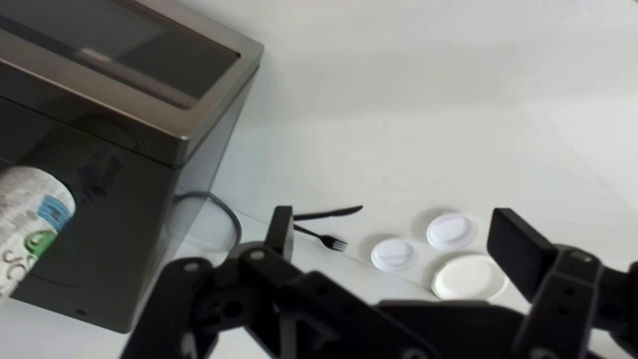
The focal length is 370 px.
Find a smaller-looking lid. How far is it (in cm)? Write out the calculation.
Location: (395, 255)
Edge pixels: (371, 255), (417, 255)
Apparent size = 417 - 371 = 46 px
Actual size: about 9.0 cm
Depth = focal length * actual size / apparent size = 370 * 9.0 / 46 = 72.4 cm
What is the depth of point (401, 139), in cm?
58.8
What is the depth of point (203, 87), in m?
0.34
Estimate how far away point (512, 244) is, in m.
0.14
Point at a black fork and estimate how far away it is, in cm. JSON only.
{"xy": [333, 243], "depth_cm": 71.8}
